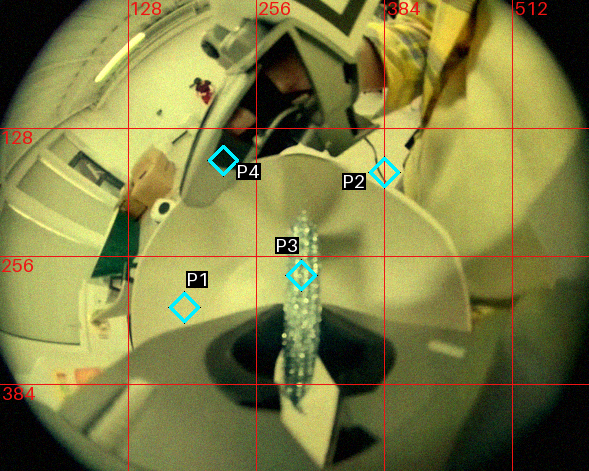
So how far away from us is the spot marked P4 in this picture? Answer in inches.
2.8
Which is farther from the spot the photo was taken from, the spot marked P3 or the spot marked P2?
spot marked P2
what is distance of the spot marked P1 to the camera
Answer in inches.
5.6
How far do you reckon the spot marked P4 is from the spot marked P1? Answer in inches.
7.5
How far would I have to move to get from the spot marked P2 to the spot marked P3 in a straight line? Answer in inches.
59.0
